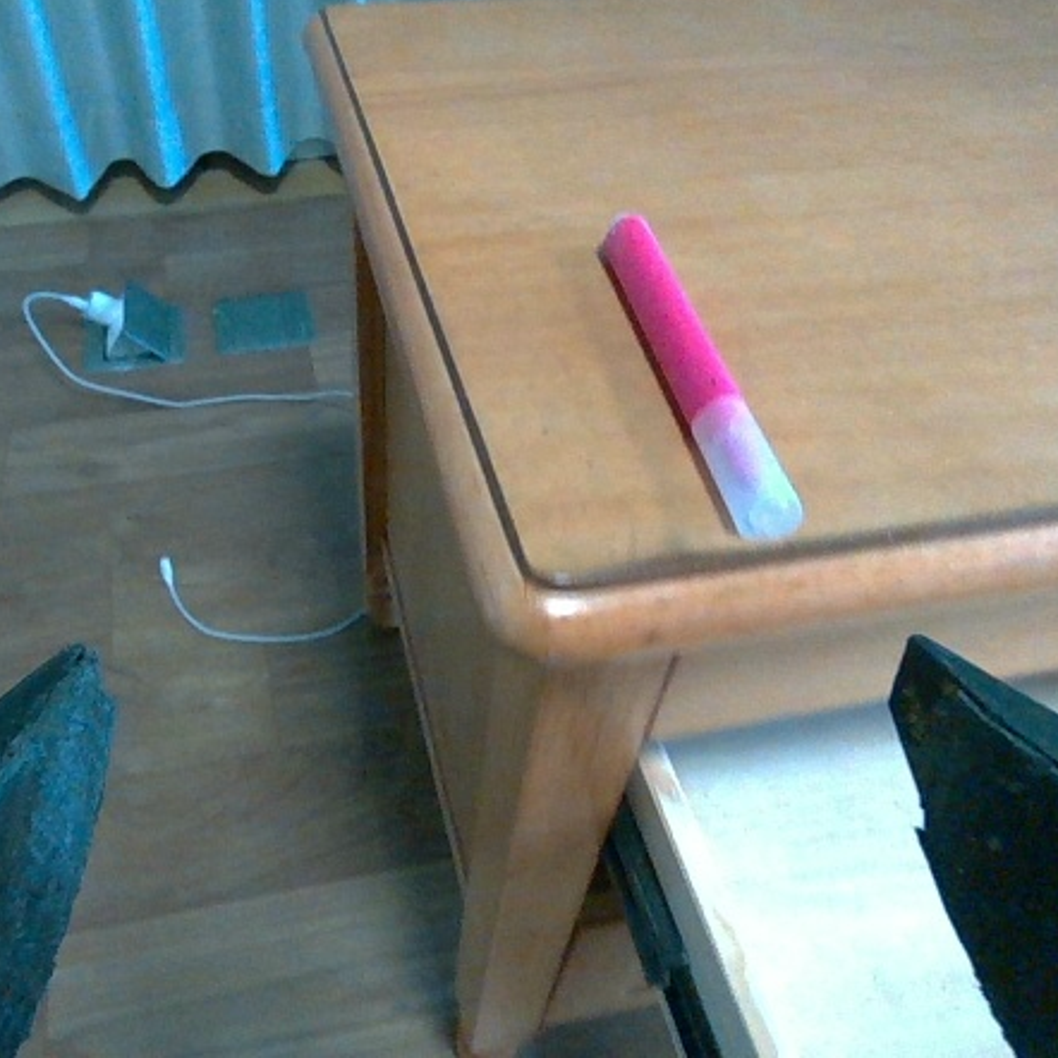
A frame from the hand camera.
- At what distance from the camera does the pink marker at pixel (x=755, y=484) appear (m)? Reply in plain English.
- The camera is separated from the pink marker at pixel (x=755, y=484) by 0.236 meters.
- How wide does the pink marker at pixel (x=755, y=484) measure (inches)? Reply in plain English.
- For the pink marker at pixel (x=755, y=484), the width is 0.6 inches.
